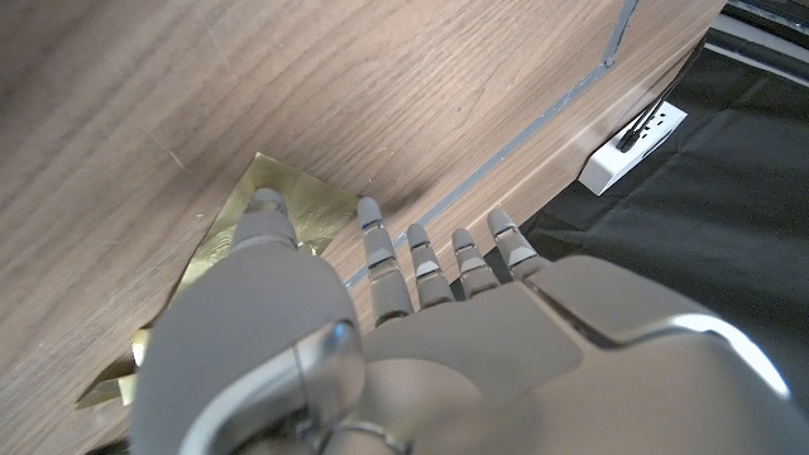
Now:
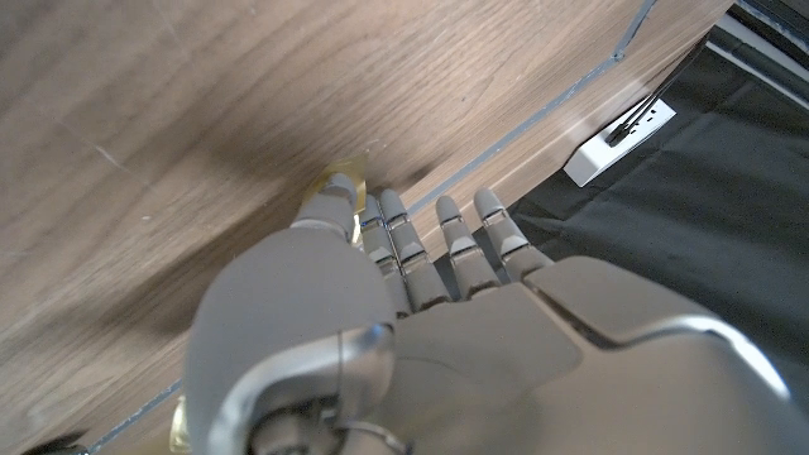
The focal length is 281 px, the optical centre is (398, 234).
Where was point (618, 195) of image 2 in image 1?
[640, 201]
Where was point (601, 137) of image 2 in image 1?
[611, 144]
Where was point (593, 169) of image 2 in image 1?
[608, 177]
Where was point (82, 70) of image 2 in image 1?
[167, 94]
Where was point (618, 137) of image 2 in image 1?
[629, 142]
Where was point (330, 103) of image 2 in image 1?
[342, 115]
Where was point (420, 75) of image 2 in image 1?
[416, 88]
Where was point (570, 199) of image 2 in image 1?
[589, 209]
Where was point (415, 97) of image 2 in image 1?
[414, 109]
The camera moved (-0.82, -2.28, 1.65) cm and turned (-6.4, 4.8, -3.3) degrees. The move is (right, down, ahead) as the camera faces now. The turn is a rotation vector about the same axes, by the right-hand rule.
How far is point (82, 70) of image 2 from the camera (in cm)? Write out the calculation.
In image 1: (167, 94)
Lens distortion: small, but non-square pixels can throw off triangulation
Depth ≈ 6.7 cm
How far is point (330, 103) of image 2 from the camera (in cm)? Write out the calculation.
In image 1: (342, 115)
Lens distortion: small, but non-square pixels can throw off triangulation
Depth ≈ 11.5 cm
